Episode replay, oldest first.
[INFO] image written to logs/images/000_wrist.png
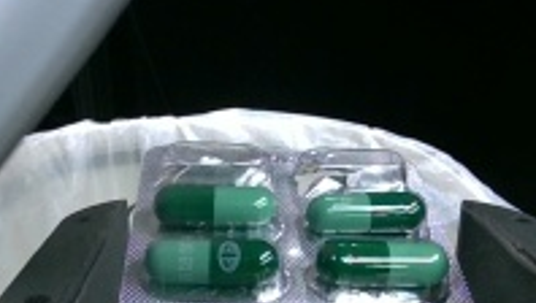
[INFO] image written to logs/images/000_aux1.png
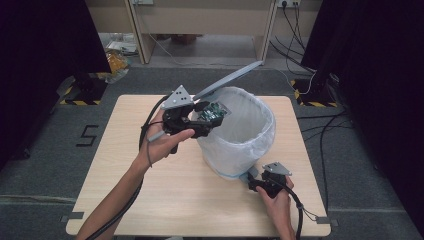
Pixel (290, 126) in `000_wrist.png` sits 28.0 cm from the camera.
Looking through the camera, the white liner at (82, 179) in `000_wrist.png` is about 25.8 cm away.
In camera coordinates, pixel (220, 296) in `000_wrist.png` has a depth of 9.2 cm.
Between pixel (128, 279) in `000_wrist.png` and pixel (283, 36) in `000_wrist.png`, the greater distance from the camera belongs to pixel (283, 36) in `000_wrist.png`.
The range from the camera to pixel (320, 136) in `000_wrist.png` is 27.7 cm.
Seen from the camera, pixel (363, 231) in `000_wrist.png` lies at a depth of 10.3 cm.
